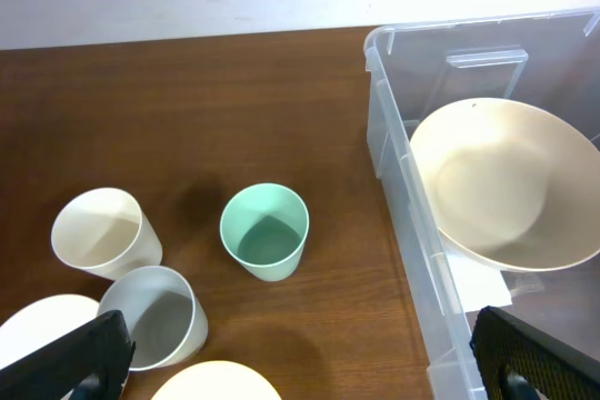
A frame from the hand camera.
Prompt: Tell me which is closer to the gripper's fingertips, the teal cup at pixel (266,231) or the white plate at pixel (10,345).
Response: The teal cup.

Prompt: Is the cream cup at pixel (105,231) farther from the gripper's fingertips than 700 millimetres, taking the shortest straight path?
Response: No.

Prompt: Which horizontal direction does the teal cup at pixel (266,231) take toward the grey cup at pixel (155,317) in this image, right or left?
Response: Left.

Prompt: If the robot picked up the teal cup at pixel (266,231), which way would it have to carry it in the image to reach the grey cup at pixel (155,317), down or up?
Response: Down.

